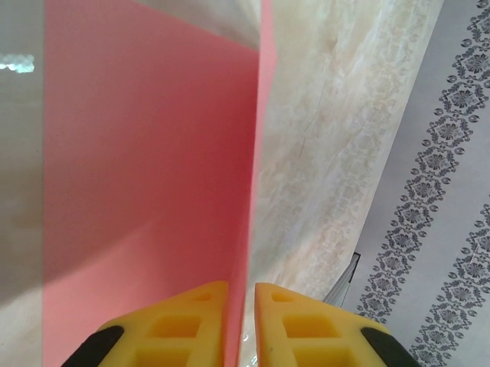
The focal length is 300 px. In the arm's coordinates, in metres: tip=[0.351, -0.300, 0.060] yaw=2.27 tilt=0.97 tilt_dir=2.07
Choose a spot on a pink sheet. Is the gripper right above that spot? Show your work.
Pink sheet: pixel (154, 130)
Spot straight below the gripper: (150, 239)
Gap right in the image: about 0.010 m
Gap up in the image: about 0.041 m
Image right, in the arm's axes = (cos(yaw), sin(yaw)) = (cos(2.27), sin(2.27)) = (-0.644, 0.765)
Image up, in the arm's axes = (-sin(yaw), cos(yaw)) = (-0.765, -0.644)
Move = gap right * image right + gap up * image up = 0.010 * (-0.644, 0.765) + 0.041 * (-0.765, -0.644) = (-0.038, -0.019) m
New position = tip + move = (0.351, -0.300) + (-0.038, -0.019) = (0.313, -0.319) m
Length of the move = sqrt((-0.038)^2 + (-0.019)^2) = 0.042 m
Lined up (within 0.02 m)? 0.042 >= 0.02, so no
